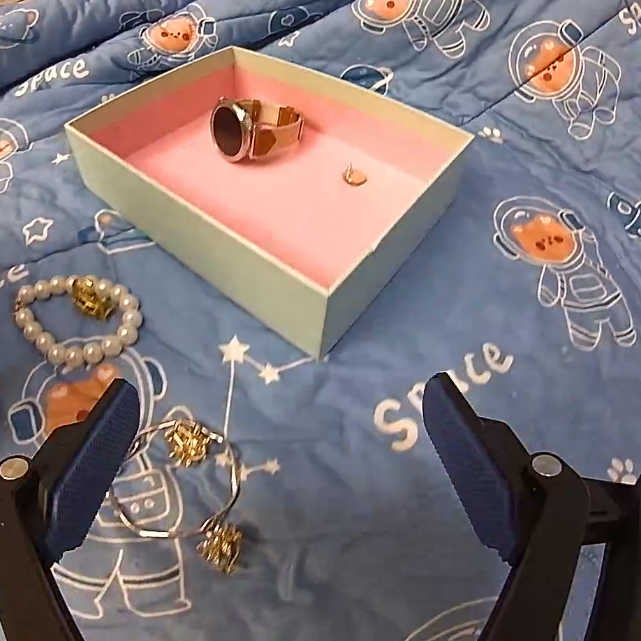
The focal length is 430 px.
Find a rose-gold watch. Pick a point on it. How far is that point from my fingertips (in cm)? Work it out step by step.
Where the fingertips would meet: pixel (286, 383), depth ≈ 12.9 cm
Rose-gold watch: pixel (246, 129), depth ≈ 25.4 cm
Forward = object depth - fingertip depth = 25.4 - 12.9 = 12.5 cm
Right of the fingertips ≈ -2.4 cm
Down from the fingertips ≈ -12.0 cm
Straight-line distance = √(forward² + right² + down²) = √(12.5² + (-2.4)² + (-12.0)²) = 17.5 cm
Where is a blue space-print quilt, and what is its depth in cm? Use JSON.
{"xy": [626, 287], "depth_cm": 20.2}
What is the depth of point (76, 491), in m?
0.070
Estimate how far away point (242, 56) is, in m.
0.302
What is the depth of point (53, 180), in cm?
26.2
